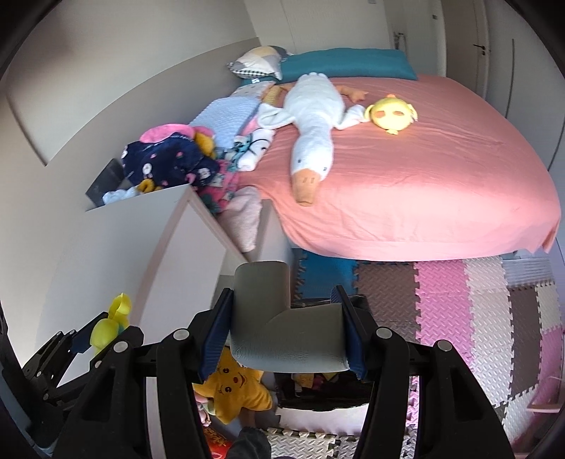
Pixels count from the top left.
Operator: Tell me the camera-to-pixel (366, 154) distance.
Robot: 0.681 meters, roughly.
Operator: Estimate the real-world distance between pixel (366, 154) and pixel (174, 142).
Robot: Looks like 0.618 meters.
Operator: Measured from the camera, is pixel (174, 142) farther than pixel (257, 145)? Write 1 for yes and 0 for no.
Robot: 0
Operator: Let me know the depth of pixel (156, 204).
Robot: About 0.323 meters.
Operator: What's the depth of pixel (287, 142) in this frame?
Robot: I'd say 0.801 meters.
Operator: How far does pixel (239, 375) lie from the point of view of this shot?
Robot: Depth: 0.719 meters.
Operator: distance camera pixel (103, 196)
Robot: Its depth is about 0.530 meters.
